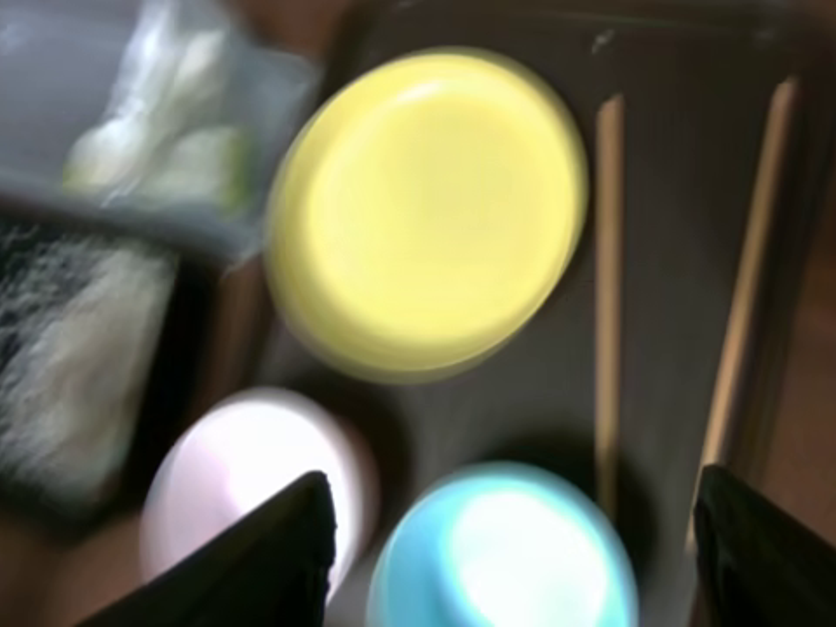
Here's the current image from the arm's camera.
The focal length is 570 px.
### If the white bowl at pixel 258,479 were dragged vertically to the bottom of the photo, would the bottom-right quarter contain it?
no

### Compared with panning right, does panning the camera left carry more or less chance of the brown tray at pixel 673,262 blocking the middle of the view?
less

